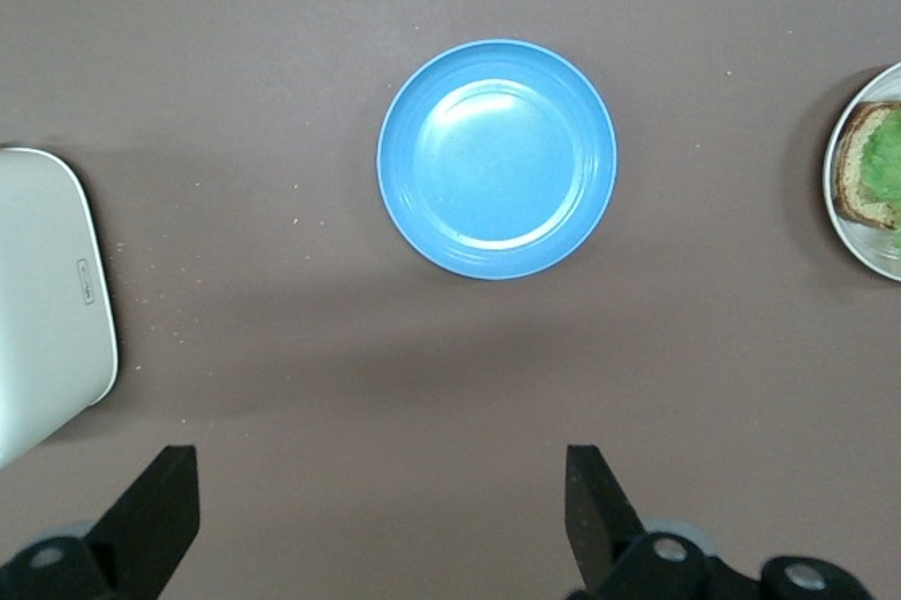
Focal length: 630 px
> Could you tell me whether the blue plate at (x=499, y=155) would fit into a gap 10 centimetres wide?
No.
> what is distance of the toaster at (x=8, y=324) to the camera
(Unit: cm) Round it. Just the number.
41
